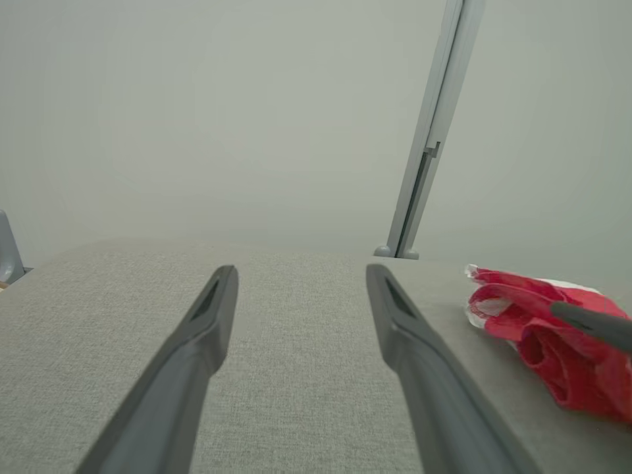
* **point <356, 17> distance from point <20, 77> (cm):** 69.6
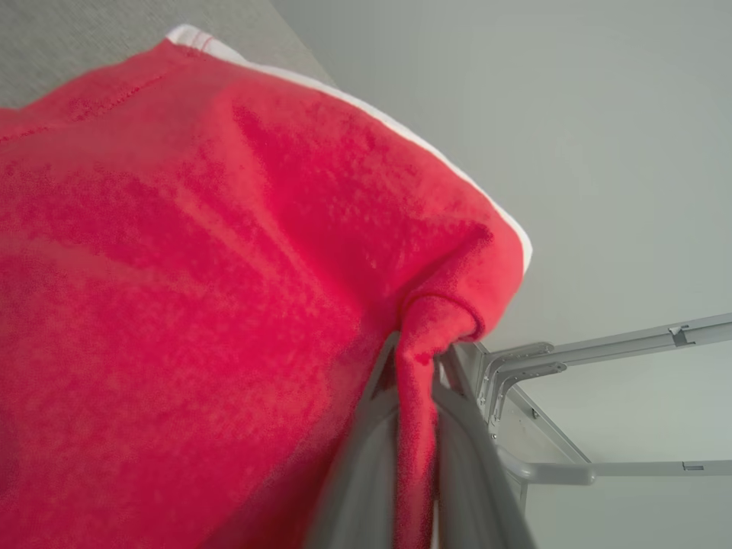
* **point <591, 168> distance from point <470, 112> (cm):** 20.6
